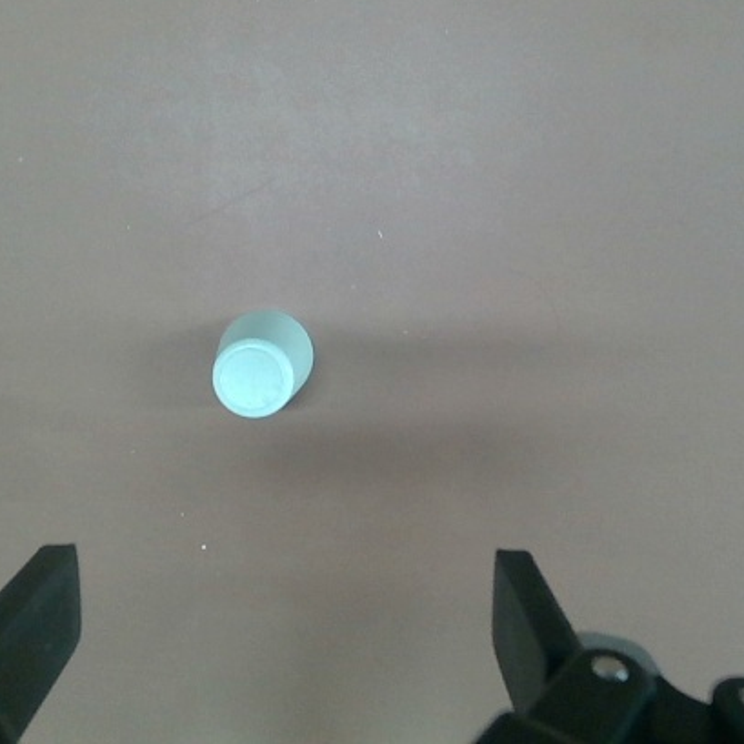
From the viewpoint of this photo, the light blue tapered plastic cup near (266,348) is four hundred seventy-seven millimetres away.
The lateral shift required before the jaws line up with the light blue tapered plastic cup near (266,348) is thirty-seven millimetres left.
